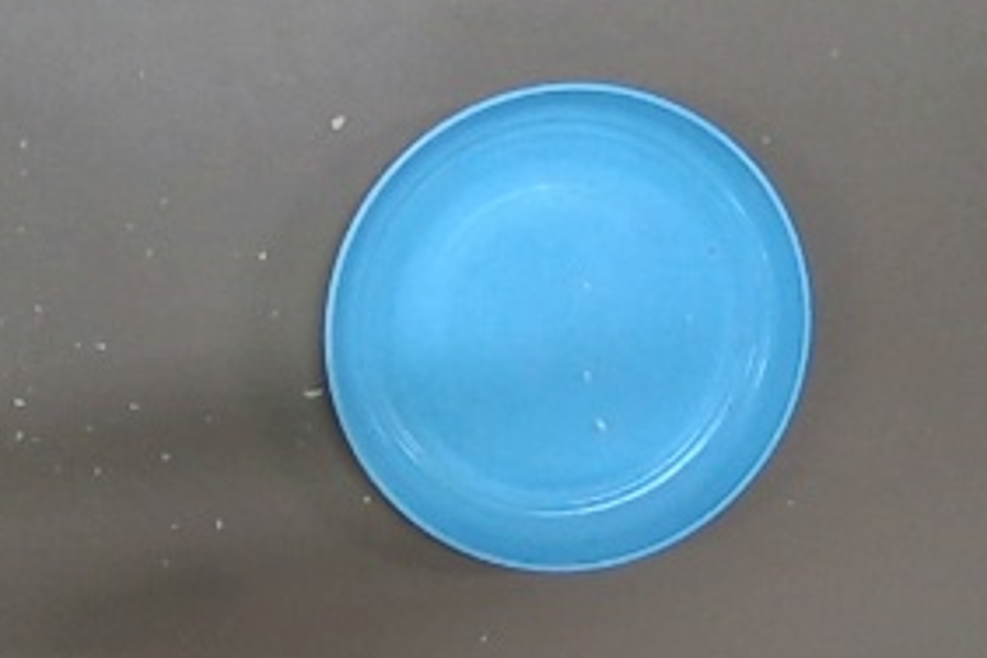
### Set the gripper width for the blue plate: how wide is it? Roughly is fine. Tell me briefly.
In reality, the blue plate is 199 millimeters wide.

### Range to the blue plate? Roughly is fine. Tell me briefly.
The distance from the camera to the blue plate is 560 millimeters.

